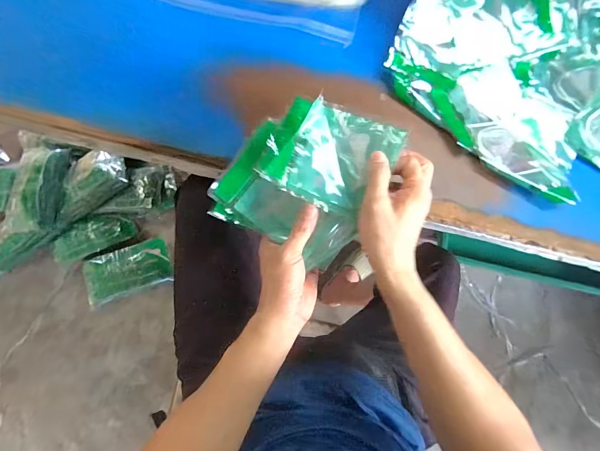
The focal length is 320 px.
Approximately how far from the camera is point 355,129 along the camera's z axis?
1.142 feet

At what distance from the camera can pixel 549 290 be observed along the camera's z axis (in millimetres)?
1164

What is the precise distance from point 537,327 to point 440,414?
107.8cm

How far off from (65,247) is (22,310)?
0.26m

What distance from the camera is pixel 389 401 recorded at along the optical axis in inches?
17.58

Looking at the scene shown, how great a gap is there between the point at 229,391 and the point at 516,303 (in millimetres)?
1154

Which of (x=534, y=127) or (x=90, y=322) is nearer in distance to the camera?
(x=534, y=127)

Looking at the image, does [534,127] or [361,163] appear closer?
[361,163]

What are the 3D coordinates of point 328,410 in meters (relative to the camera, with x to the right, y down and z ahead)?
(0.037, 0.236, 0.413)

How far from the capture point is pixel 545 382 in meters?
1.05

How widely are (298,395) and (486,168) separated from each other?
39.7 cm

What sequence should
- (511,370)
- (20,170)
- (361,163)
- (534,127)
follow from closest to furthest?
1. (361,163)
2. (534,127)
3. (20,170)
4. (511,370)

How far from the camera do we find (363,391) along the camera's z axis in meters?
0.44

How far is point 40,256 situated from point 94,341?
337 mm

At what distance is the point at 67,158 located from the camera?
101.4 centimetres

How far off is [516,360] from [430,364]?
1.01 m

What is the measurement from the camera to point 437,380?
1.063ft

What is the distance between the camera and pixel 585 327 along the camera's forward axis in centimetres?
111.2

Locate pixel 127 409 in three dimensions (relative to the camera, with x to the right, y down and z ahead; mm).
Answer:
(-550, 586, 1042)

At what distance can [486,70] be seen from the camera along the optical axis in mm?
452

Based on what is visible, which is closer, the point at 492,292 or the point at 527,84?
the point at 527,84

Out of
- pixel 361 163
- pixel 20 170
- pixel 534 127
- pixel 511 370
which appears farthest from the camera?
pixel 511 370

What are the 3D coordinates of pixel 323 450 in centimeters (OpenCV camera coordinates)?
(2.7, 25.0, 36.1)
